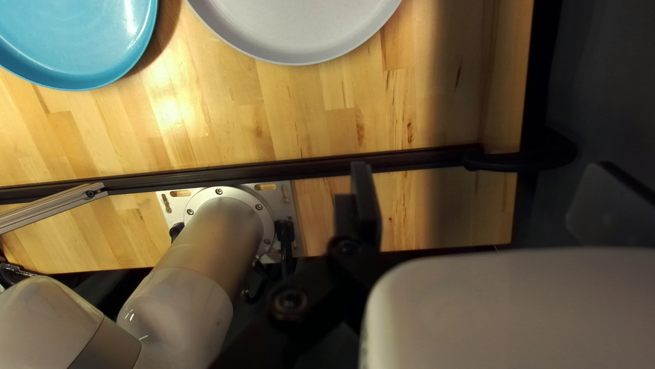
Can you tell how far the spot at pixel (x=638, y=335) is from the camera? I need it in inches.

2.4 in

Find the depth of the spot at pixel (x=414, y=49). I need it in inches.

15.4 in

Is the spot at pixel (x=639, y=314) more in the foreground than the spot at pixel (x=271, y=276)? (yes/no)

Yes

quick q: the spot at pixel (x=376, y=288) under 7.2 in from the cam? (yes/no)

Yes

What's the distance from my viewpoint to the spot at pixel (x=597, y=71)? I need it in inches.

15.7 in

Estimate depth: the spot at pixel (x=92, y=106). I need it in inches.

17.7 in

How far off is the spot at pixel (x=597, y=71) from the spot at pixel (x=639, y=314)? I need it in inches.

17.3 in

